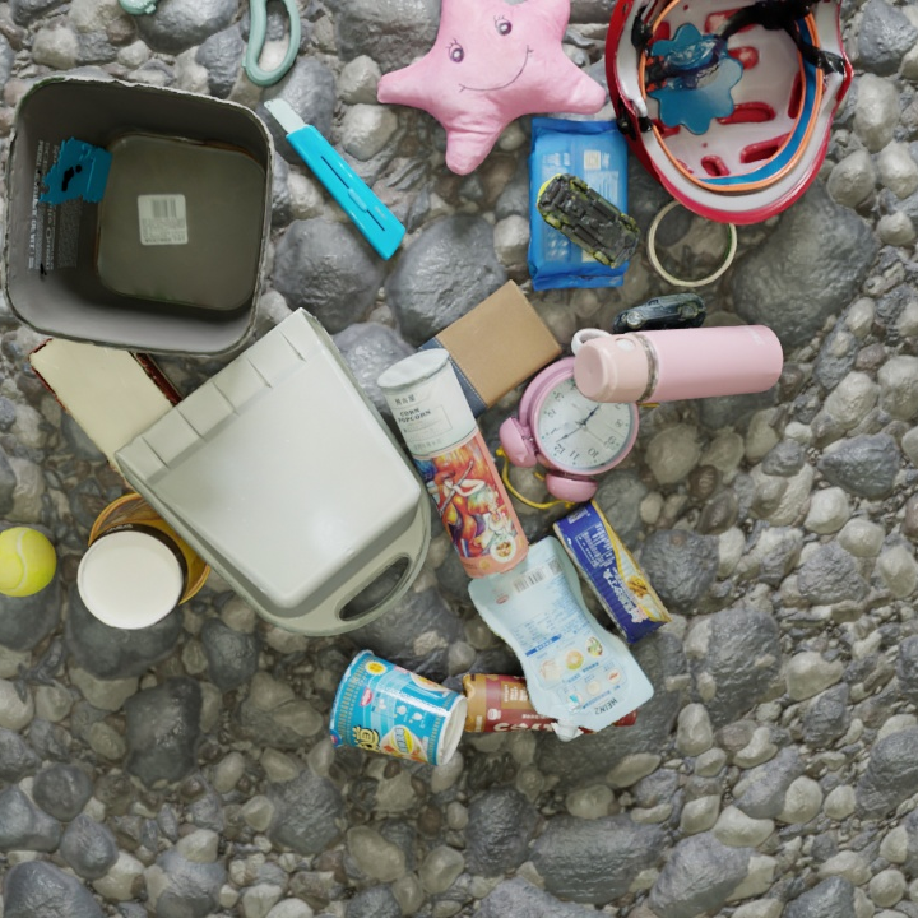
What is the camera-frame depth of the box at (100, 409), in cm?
107.7
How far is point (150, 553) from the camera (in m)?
1.03
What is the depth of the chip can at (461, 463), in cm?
110.1
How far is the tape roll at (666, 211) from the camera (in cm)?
112.0
